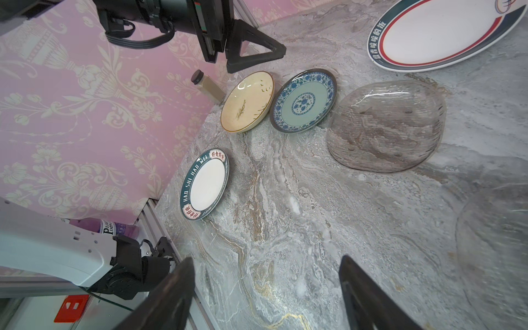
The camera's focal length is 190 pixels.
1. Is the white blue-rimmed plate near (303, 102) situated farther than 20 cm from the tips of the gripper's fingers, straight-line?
yes
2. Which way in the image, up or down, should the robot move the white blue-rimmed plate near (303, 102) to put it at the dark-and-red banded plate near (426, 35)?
up
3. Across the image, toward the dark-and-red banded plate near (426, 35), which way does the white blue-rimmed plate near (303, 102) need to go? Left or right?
right
